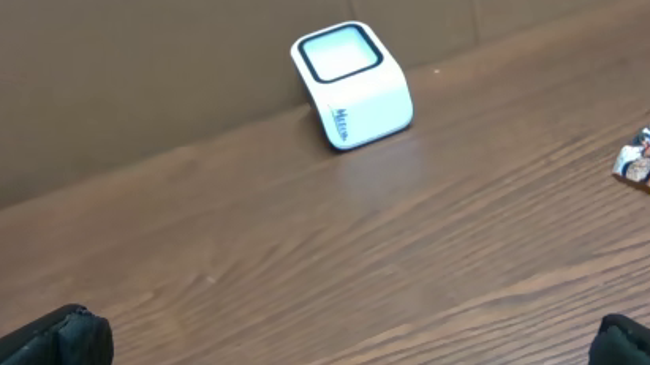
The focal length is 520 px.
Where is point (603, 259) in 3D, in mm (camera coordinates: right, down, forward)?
(168, 47, 305)

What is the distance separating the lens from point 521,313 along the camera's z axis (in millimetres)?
291

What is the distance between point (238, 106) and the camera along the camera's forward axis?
2.039ft

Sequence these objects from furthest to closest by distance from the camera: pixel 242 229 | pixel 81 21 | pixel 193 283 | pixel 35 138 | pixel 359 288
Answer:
pixel 35 138 → pixel 81 21 → pixel 242 229 → pixel 193 283 → pixel 359 288

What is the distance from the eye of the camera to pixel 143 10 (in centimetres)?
55.1

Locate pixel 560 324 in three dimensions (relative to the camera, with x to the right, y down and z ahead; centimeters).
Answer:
(12.8, 7.7, 27.8)

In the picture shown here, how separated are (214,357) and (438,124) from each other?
0.296m

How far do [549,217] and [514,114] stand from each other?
0.152 meters

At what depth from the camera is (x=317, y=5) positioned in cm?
57.8

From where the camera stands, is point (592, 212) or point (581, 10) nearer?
point (592, 212)

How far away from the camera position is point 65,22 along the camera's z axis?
1.789ft

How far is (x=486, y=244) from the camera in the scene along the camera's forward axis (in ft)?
1.131

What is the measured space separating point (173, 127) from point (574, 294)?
18.94 inches

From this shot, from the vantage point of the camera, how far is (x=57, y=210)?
571 millimetres

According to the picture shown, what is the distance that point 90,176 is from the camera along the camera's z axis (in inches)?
24.74

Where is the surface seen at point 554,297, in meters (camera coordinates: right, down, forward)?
(0.132, 0.066, 0.293)

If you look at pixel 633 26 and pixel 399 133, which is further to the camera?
pixel 633 26

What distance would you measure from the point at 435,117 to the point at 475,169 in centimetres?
10.8

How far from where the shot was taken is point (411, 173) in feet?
1.438

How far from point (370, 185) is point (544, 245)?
158 mm

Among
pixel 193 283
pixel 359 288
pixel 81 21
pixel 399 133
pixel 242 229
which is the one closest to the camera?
pixel 359 288

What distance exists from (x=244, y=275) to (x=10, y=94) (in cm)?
38.0

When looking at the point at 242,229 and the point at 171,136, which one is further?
the point at 171,136
